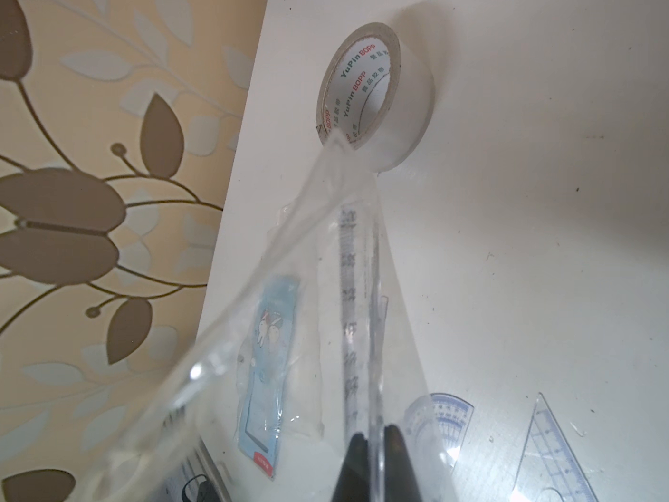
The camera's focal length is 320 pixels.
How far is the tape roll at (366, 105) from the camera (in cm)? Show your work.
True size ≈ 10.1 cm
Edges: (327, 69), (427, 123)
Apparent size = sqrt((427 - 327)^2 + (123 - 69)^2) = 114 px
Distance from the camera = focal length * true size / apparent size = 320 * 10.1 / 114 = 28.4 cm
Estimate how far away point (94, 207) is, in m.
0.461
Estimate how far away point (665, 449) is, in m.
0.153
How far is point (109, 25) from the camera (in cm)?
42.1
